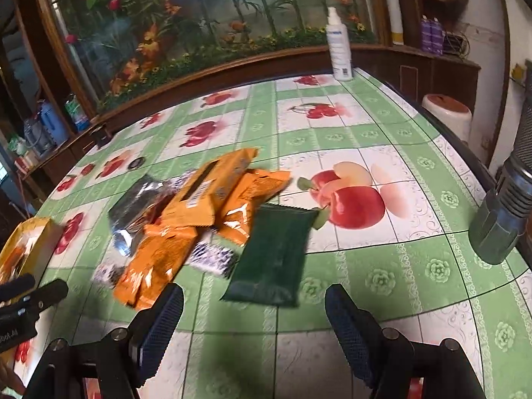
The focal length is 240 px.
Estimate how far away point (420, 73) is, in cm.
78.7
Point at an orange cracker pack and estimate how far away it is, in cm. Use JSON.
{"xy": [196, 203], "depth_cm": 18.7}
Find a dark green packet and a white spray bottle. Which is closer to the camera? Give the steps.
Dark green packet: at (266, 275), depth ≈ 15.8 cm
White spray bottle: at (336, 31), depth ≈ 33.0 cm
Comparison: 15.8 < 33.0
Answer: dark green packet
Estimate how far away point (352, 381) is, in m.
0.104
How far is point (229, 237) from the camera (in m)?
0.194
